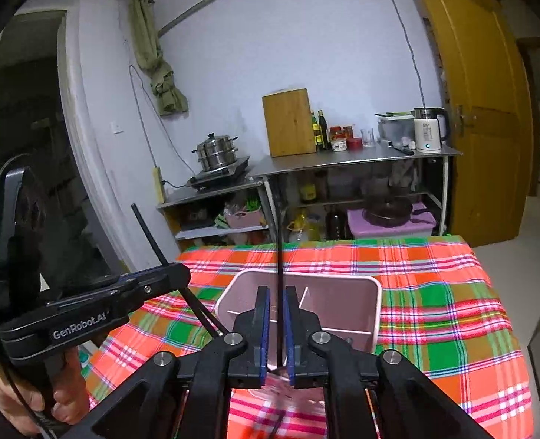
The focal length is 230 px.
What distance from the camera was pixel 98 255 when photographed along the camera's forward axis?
226.4cm

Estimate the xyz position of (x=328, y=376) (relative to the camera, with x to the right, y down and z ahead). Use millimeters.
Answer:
(18, 49, 57)

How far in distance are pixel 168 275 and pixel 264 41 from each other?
164.9 centimetres

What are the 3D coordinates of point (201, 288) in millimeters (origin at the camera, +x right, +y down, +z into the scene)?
(-146, 146, 458)

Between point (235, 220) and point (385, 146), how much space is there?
1.02m

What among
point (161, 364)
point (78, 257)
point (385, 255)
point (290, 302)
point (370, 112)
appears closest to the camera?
point (161, 364)

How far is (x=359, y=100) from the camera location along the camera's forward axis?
4.175 feet

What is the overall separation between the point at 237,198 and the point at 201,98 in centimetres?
85.2

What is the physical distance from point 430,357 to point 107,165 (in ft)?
4.81

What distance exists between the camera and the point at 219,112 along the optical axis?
150.6cm

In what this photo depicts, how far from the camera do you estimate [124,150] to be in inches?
43.94

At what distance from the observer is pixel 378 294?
0.17 m

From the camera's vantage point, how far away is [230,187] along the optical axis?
3.976 ft

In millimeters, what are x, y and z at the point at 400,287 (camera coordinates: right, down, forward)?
(215, 109, 319)

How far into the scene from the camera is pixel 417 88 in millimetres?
1115

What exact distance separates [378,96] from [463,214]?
0.94 m

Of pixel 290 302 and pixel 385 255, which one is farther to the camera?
pixel 385 255

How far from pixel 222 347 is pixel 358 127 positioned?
156.6cm

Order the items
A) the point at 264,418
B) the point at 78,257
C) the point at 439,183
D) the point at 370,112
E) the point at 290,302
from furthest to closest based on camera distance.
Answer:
the point at 78,257, the point at 370,112, the point at 439,183, the point at 264,418, the point at 290,302

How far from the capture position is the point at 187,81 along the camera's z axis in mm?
1417

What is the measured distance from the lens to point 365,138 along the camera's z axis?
1.27 meters

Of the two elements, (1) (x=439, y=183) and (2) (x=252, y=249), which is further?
(1) (x=439, y=183)

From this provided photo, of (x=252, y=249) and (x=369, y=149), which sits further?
(x=369, y=149)
